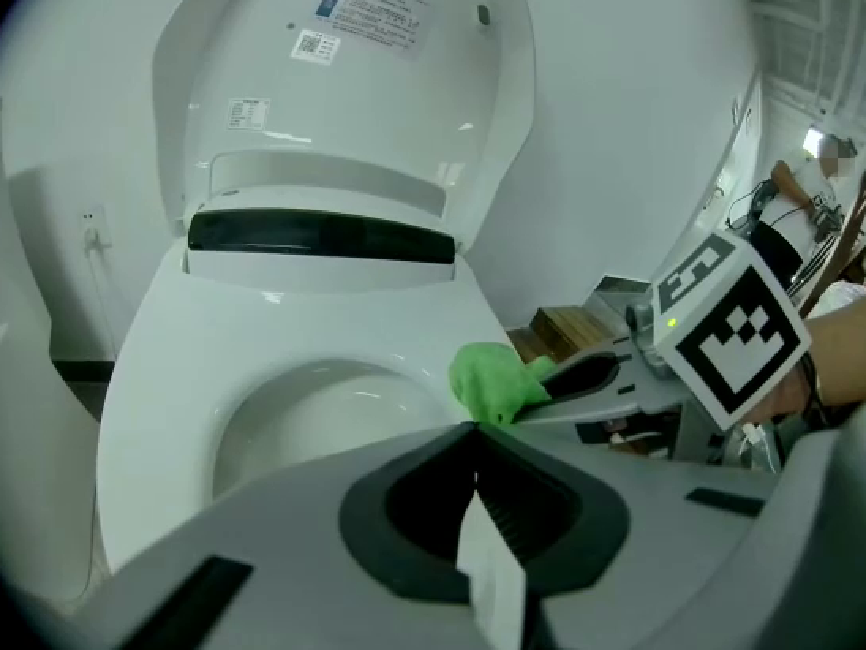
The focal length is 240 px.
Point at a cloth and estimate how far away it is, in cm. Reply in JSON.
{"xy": [490, 380], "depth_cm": 16.4}
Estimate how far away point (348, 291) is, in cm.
23.1
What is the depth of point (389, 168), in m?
0.276
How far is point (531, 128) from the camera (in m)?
0.262
